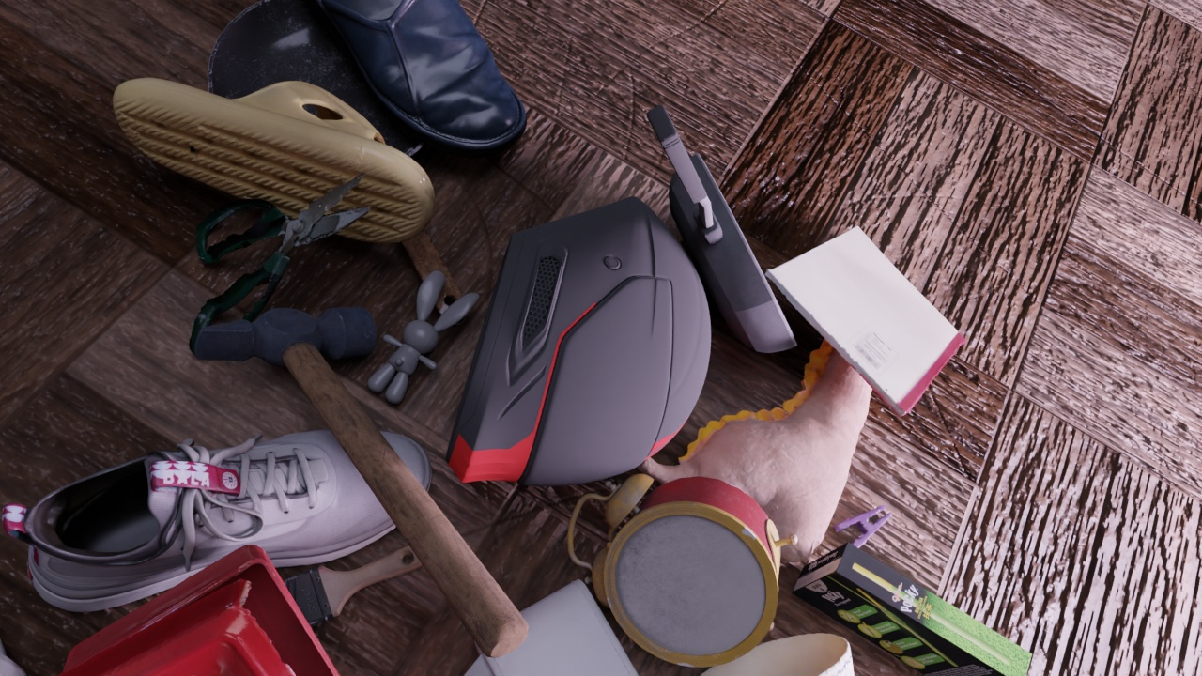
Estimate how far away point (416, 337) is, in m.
0.673
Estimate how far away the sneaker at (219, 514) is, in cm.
56.8
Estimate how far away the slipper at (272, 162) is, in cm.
68.1
